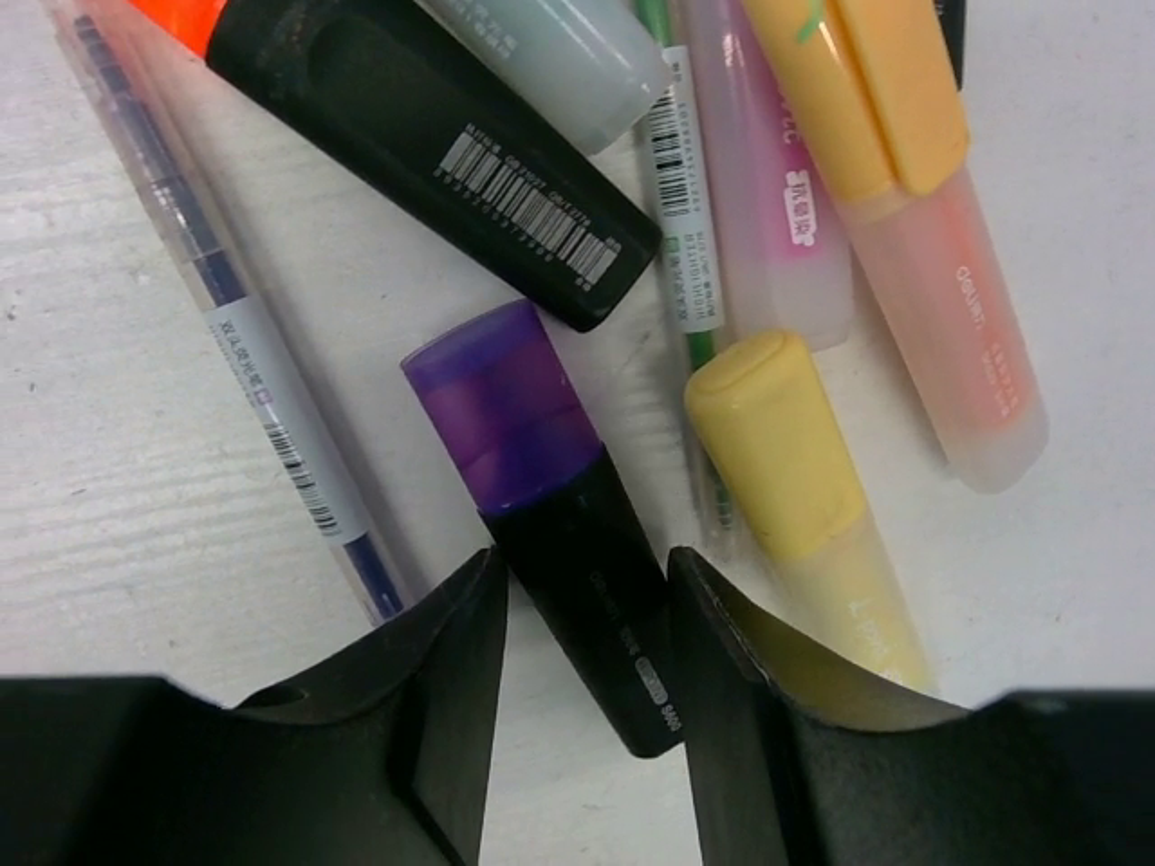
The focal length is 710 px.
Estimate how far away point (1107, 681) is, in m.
0.20
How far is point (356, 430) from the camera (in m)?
0.14
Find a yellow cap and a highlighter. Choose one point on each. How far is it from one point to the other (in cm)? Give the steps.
Yellow cap: pixel (863, 73), depth ~ 10.5 cm
Highlighter: pixel (760, 410), depth ~ 12.4 cm
Difference in the image plane ~ 5.1 cm
Depth difference = 12.4 - 10.5 = 1.9 cm
Total distance = sqrt(difference in the image plane**2 + depth difference**2) = sqrt(5.1**2 + 1.9**2) = 5.4 cm
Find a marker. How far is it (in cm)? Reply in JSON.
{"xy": [177, 202], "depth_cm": 11.6}
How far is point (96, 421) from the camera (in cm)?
13.0
